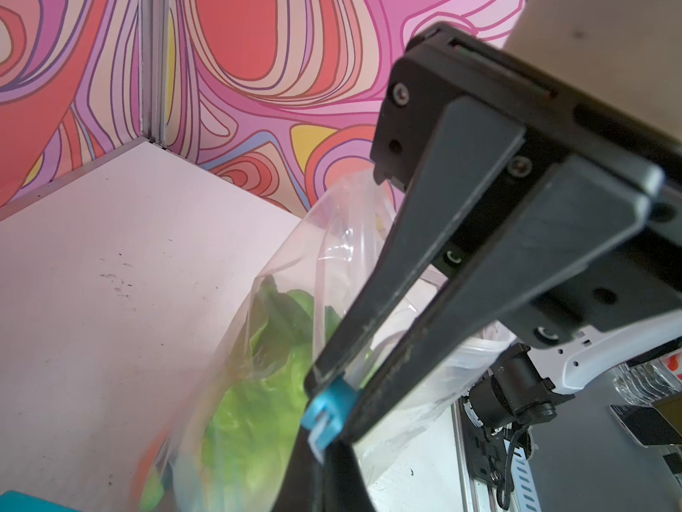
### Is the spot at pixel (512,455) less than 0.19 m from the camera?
no

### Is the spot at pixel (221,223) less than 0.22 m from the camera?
no

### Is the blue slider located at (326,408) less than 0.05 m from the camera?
no

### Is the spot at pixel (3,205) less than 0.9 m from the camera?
yes

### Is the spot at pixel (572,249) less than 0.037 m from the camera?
no

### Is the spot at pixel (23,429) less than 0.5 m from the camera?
yes

